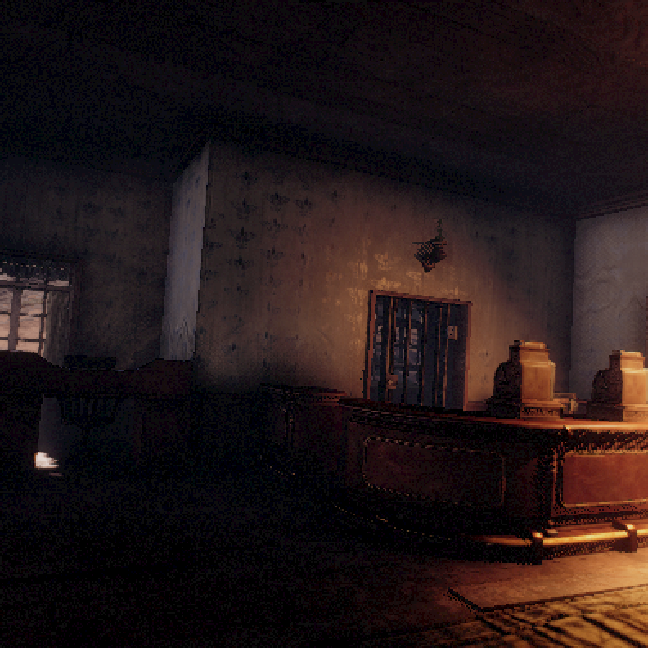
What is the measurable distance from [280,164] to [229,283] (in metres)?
1.60

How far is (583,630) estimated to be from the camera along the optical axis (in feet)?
9.47

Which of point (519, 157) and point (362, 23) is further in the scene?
point (519, 157)

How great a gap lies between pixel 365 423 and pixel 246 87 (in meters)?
3.42

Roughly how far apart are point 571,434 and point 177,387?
11.8 feet

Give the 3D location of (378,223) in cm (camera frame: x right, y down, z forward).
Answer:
(68, -132, 693)

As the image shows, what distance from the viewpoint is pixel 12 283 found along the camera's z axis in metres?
6.49

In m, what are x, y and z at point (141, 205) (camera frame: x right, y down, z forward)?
(-2.67, -1.73, 7.36)

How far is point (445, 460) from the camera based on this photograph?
4.02m

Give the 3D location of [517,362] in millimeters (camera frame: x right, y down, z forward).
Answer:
(1504, 301, 4315)

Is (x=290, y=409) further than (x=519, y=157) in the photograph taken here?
No

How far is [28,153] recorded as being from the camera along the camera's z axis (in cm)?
657

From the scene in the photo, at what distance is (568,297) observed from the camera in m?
8.59

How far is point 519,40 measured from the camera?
4286mm

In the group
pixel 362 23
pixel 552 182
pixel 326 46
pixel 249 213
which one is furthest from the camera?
pixel 552 182

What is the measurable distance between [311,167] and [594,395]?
3936 millimetres

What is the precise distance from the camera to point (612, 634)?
288cm

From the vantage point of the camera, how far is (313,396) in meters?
5.51

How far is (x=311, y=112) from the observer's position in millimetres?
5600

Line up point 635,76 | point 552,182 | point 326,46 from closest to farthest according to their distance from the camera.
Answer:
point 326,46
point 635,76
point 552,182

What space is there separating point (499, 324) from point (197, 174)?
15.6 ft

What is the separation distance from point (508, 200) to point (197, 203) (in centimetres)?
452

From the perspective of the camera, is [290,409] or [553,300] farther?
[553,300]
